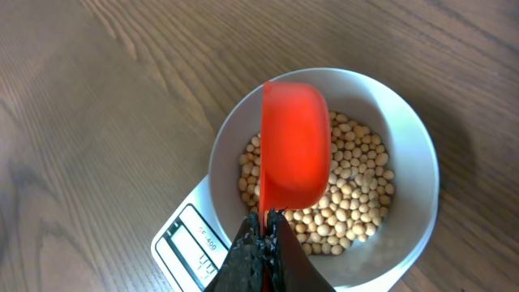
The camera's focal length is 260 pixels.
Who is nearer to the camera, the scoop or the bowl?

The scoop.

Hey, how wide's the scoop, in inches?

1.1 inches.

Okay, and how long is the scoop, in inches?

2.2 inches.

